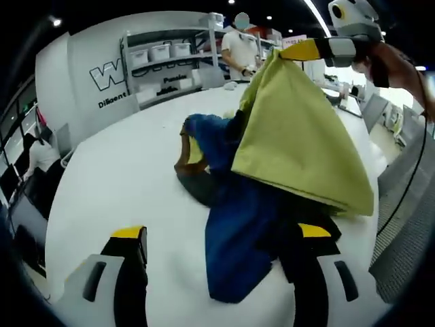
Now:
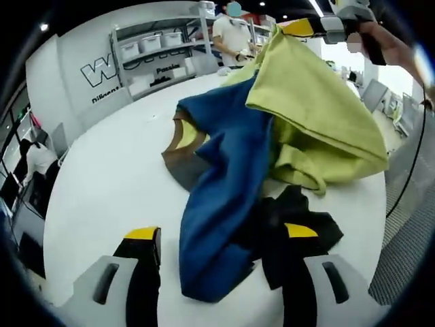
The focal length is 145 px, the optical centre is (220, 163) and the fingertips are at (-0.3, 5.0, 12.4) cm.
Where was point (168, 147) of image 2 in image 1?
[179, 161]
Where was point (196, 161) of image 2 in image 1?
[207, 176]
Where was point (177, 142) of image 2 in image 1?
[187, 158]
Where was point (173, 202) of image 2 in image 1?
[186, 213]
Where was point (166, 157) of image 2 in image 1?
[178, 170]
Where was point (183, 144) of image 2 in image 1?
[193, 160]
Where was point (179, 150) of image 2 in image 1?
[189, 166]
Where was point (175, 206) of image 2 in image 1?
[188, 217]
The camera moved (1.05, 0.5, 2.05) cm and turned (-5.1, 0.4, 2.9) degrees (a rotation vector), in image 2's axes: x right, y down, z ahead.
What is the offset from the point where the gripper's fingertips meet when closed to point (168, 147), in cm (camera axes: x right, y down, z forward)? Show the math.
In image 1: (179, 161)
Lens distortion: small
Without the rotation = (179, 161) rotated by (5.1, -0.4, -2.9) degrees = (177, 150)
Parallax in x = 177 - 168 = 9 px, too small to triangulate
Depth: about 23.7 cm
Right of the camera: about -8.9 cm
Down from the camera: about -2.7 cm
From the fingertips = (right, down, depth) - fingertips = (-8.9, -2.7, 23.7) - (-0.3, 5.0, 12.4) = (-8.6, -7.7, 11.3) cm
Between the fingers? no
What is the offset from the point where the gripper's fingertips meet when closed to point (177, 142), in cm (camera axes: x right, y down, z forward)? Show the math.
In image 1: (187, 158)
Lens distortion: small
Without the rotation = (187, 158) rotated by (5.1, -0.4, -2.9) degrees = (185, 147)
Parallax in x = 185 - 177 = 8 px, too small to triangulate
Depth: about 23.9 cm
Right of the camera: about -7.4 cm
Down from the camera: about -3.5 cm
From the fingertips = (right, down, depth) - fingertips = (-7.4, -3.5, 23.9) - (-0.3, 5.0, 12.4) = (-7.1, -8.5, 11.5) cm
Between the fingers? no
